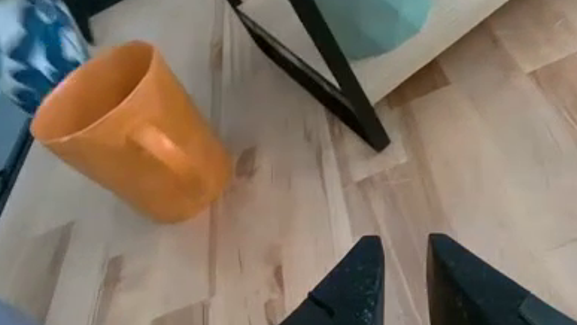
Q: Sliding the camera sideways to get the orange mug out of the shot quickest, which way should it move, right or left?
A: right
Q: If the camera swivels sideways, in which direction, left or right, does the orange mug get centred before it is lost?
A: left
